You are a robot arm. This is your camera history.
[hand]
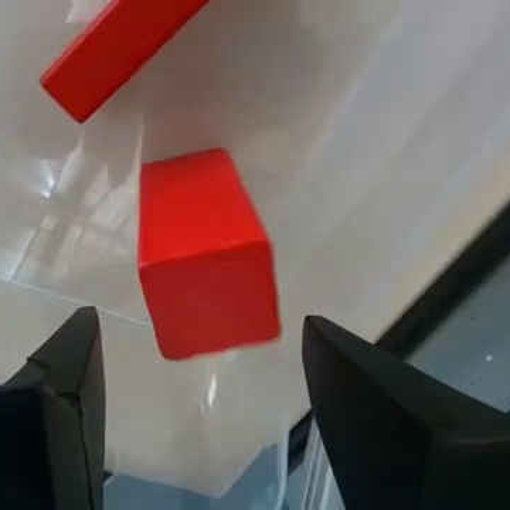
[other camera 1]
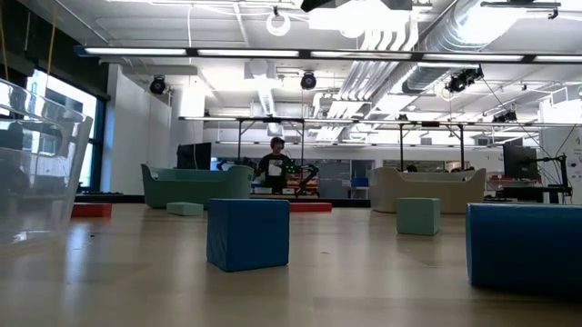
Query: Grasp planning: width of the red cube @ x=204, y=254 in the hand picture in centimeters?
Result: 2.9
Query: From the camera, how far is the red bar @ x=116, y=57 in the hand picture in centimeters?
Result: 11.2
